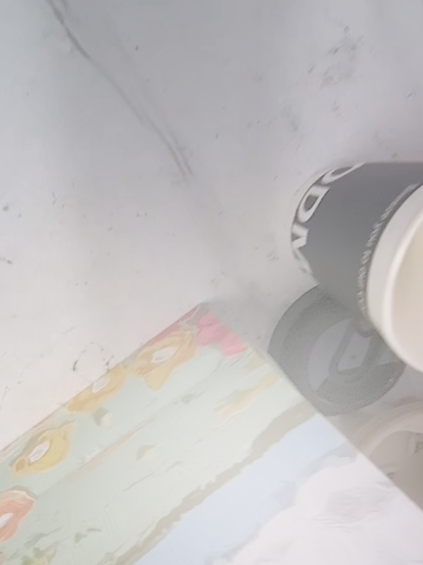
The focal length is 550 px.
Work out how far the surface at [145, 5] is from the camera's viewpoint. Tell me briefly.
Approximately 10.1 in.
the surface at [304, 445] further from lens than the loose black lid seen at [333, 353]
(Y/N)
N.
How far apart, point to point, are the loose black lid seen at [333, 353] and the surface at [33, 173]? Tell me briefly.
Approximately 7.0 in.
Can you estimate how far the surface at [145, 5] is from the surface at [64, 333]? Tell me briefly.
About 6.0 in apart.
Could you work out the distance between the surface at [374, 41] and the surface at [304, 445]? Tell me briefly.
Around 8.3 in.
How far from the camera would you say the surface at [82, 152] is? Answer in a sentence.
The surface at [82, 152] sits about 10.4 in away.
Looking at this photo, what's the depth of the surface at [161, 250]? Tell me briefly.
11.3 in, roughly.
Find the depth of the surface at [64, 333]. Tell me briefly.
Roughly 11.1 in.
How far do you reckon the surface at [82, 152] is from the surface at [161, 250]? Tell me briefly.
About 2.3 in, straight-line.
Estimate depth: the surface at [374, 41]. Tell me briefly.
11.5 in or so.
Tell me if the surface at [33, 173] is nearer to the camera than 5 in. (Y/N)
N.
